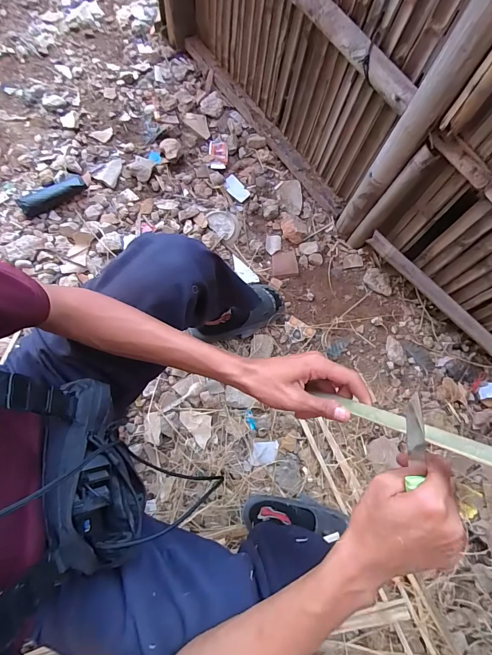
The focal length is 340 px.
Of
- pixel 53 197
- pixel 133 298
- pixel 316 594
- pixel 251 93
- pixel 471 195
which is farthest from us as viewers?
pixel 251 93

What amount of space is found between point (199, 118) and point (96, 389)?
4.059ft

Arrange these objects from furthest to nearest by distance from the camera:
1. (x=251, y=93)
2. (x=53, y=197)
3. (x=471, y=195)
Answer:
(x=251, y=93) → (x=53, y=197) → (x=471, y=195)

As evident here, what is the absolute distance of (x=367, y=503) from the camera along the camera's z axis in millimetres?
335

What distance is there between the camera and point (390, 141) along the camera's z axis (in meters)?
0.874

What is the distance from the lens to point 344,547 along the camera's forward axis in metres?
0.330

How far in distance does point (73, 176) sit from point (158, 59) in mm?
677

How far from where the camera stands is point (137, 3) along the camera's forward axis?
1519 millimetres

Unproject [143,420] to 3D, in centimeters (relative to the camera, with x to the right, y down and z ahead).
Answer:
(-28.7, 26.0, 95.6)

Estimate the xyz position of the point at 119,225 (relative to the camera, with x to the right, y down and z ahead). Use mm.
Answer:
(-418, -339, 1129)

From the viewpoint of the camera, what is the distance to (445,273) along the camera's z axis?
1023mm

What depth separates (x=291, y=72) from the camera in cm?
108.9

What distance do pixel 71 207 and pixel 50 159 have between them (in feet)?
0.694

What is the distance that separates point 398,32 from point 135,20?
1289 mm

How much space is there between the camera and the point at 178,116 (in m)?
1.311

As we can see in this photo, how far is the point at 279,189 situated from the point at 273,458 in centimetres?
92.7

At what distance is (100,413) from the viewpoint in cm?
46.3

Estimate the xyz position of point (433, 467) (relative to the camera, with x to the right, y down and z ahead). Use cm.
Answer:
(18.0, 13.5, 32.7)

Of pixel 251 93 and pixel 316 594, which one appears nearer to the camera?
pixel 316 594

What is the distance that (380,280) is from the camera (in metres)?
1.166

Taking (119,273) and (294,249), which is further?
(294,249)

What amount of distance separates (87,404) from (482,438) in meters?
1.118
